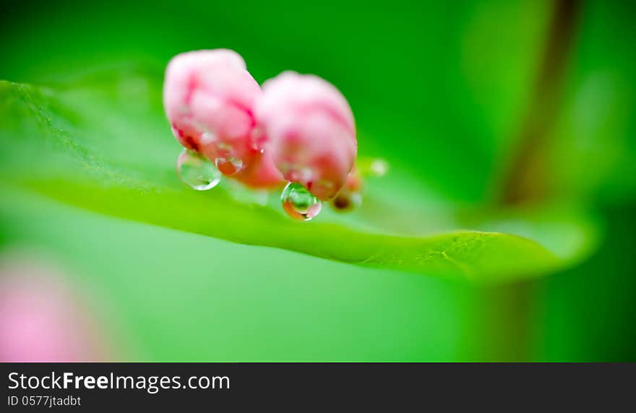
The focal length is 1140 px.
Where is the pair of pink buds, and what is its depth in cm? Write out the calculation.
Position in the image: (261, 128)
Opposite edges: (165, 81), (358, 179)
Size in pixels = √((358 − 165)² + (179 − 81)²) = 216 px
Physical size ≈ 1.4 cm
Distance from the camera = focal length × physical size ÷ size in pixels = 1140 × 1.4 ÷ 216 = 7.4 cm
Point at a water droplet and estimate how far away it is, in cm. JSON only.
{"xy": [197, 170], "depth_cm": 7.5}
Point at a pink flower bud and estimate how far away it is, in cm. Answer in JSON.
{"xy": [218, 112], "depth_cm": 7.1}
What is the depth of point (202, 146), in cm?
7.2
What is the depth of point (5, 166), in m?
0.084
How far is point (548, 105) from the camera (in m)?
0.100
